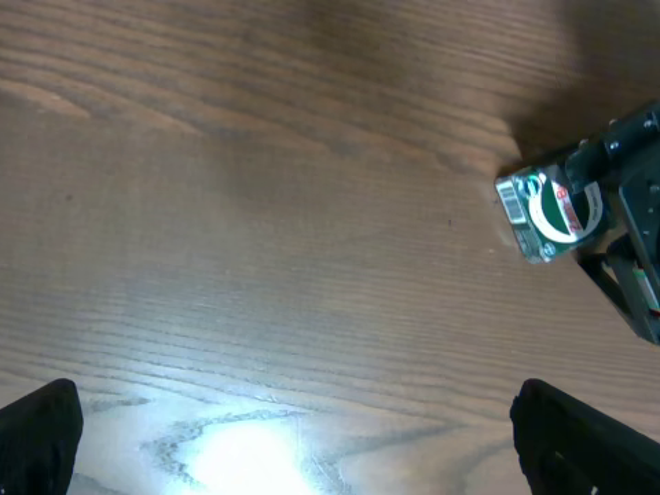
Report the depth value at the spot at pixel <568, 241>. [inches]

12.6 in

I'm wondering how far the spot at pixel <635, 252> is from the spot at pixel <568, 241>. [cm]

7.4 cm

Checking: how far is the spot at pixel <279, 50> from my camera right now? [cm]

30.9 cm

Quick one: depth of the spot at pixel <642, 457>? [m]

0.067 m

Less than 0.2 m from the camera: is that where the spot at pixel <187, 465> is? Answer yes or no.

no

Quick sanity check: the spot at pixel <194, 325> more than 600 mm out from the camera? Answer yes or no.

no

